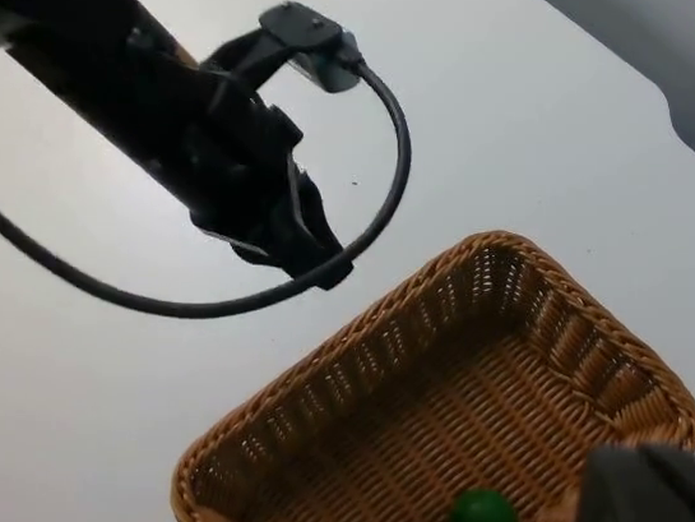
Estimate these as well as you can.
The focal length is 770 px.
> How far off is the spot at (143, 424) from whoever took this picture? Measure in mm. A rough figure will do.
I'd say 548mm.
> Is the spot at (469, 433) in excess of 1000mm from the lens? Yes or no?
No
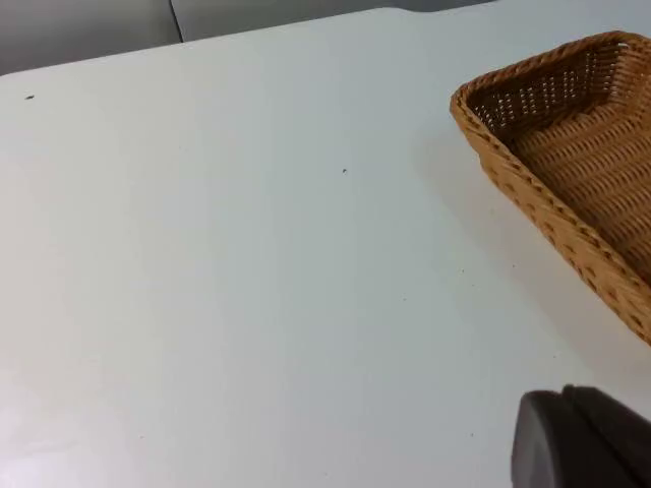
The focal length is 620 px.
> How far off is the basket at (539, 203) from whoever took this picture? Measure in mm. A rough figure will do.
I'd say 453mm.
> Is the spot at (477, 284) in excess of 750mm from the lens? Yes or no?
No
